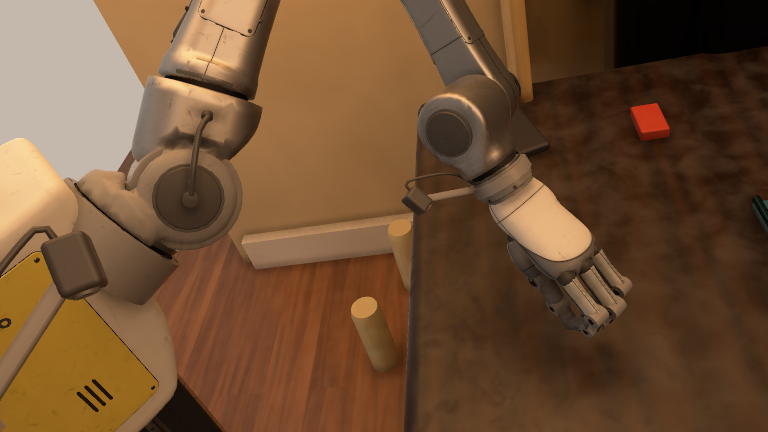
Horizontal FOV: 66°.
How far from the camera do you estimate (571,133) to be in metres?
0.944

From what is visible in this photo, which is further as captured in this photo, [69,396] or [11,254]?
[69,396]

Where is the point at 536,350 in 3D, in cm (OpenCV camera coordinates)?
(17.3, 15.2, 67.5)

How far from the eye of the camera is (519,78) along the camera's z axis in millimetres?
1009

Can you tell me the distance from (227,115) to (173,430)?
1.880 feet

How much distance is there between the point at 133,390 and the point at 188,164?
0.799ft

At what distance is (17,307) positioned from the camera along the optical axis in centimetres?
49.6

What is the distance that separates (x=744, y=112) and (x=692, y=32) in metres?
0.223

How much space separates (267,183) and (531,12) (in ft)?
3.043

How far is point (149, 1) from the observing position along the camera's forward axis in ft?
4.892

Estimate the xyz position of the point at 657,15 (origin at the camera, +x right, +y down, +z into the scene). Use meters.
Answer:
(0.466, -0.341, 1.016)

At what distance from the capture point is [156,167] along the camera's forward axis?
548mm

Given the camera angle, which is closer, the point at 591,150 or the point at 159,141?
the point at 159,141

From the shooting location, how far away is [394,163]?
1.787 meters

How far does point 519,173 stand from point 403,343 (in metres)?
1.198

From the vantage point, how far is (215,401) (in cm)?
172.3

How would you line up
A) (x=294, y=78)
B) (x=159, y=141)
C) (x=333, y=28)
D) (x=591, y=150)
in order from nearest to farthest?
(x=159, y=141), (x=591, y=150), (x=333, y=28), (x=294, y=78)

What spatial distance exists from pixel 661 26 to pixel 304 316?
1.292 m

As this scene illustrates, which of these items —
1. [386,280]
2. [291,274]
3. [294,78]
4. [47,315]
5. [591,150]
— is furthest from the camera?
[291,274]

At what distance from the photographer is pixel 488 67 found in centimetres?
62.4

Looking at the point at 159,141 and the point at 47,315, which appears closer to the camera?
the point at 47,315

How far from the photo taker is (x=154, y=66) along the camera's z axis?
1.616m

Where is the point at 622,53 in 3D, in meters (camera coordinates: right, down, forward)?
(0.432, -0.295, 1.081)
